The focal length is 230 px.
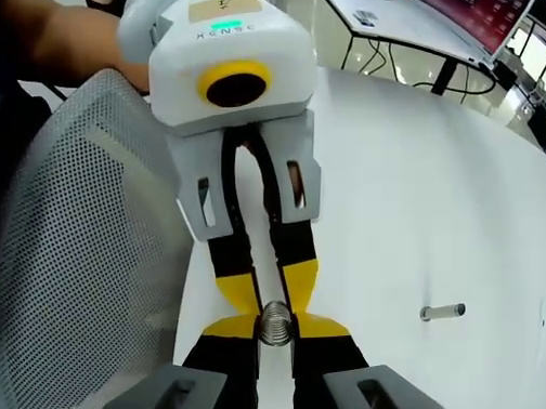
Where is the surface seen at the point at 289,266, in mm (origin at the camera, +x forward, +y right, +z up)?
(125, 9, -35)

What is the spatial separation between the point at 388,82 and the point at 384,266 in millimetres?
363

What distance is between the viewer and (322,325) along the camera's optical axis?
0.088 metres

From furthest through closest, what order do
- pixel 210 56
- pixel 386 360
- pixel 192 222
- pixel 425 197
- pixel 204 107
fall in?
pixel 425 197 → pixel 386 360 → pixel 192 222 → pixel 204 107 → pixel 210 56

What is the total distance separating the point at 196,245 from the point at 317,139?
19.7 cm

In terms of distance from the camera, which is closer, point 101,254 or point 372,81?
point 101,254

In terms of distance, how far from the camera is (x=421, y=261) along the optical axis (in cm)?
20.8

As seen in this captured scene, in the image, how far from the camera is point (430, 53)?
0.700ft

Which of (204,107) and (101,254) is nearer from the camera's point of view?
(204,107)

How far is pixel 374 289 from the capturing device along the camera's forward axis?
197mm

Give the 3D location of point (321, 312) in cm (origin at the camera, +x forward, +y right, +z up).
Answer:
(19.0, 4.4, -9.8)

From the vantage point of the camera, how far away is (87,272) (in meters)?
0.147

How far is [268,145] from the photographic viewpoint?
4.79 inches

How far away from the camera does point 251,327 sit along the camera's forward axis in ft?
0.299

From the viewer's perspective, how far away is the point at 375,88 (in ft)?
1.159

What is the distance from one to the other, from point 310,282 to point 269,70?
0.110m

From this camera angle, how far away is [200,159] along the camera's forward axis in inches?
4.68

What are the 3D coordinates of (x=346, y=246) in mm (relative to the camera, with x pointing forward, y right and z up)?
(219, 73, -41)

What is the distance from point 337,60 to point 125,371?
1.057m

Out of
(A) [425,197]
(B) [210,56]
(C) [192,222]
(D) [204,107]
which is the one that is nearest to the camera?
(B) [210,56]

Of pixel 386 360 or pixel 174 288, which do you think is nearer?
pixel 386 360

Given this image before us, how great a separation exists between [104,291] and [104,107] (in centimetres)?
16.8

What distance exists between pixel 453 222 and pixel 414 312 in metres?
0.132
